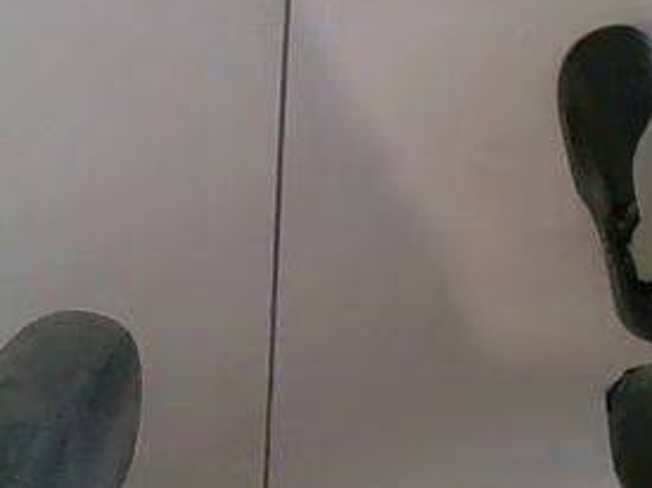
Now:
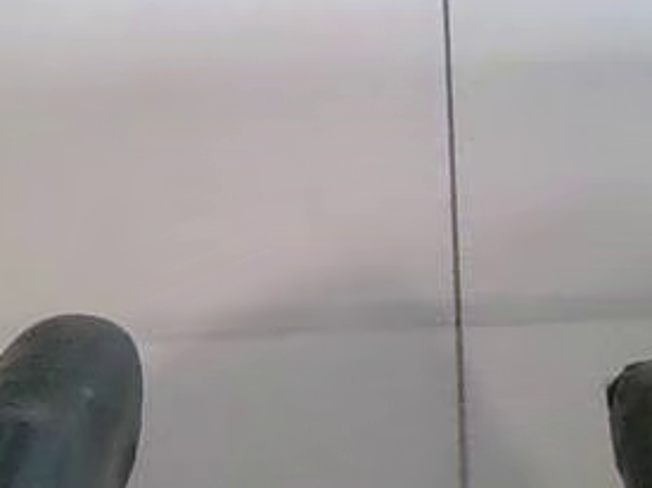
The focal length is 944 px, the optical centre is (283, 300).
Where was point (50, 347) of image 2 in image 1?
on the gripper
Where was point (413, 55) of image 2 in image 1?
out of view
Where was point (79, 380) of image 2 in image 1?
on the gripper
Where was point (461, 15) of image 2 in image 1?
out of view
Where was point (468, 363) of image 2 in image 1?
out of view
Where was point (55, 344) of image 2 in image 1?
on the gripper
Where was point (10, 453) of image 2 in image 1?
on the gripper
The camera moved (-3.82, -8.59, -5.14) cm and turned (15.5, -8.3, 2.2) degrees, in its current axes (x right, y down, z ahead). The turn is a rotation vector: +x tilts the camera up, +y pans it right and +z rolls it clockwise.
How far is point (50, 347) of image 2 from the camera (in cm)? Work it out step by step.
In image 1: it moves with the camera, so can't triangulate
Estimated depth: about 8.7 cm
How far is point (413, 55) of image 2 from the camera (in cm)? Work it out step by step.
In image 1: out of view, so can't triangulate
Estimated depth: about 66.5 cm
